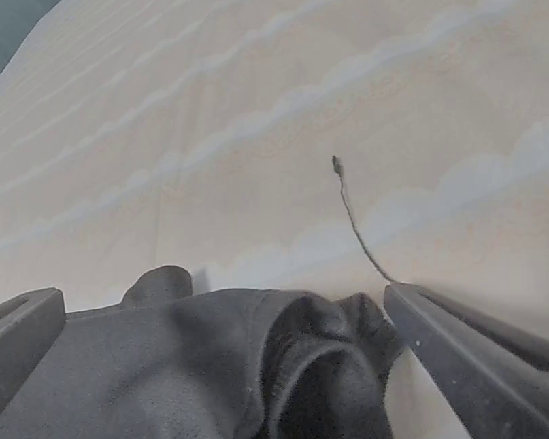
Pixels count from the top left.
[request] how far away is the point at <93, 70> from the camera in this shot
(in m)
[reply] About 0.357 m.
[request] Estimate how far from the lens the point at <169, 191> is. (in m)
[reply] About 0.189 m.
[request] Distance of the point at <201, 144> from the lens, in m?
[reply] About 0.193 m.
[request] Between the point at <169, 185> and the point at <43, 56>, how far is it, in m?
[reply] About 0.676 m.
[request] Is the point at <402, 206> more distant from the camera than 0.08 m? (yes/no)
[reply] Yes.
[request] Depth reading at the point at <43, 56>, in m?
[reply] About 0.599 m.
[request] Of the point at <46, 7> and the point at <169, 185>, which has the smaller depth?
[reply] The point at <169, 185>.
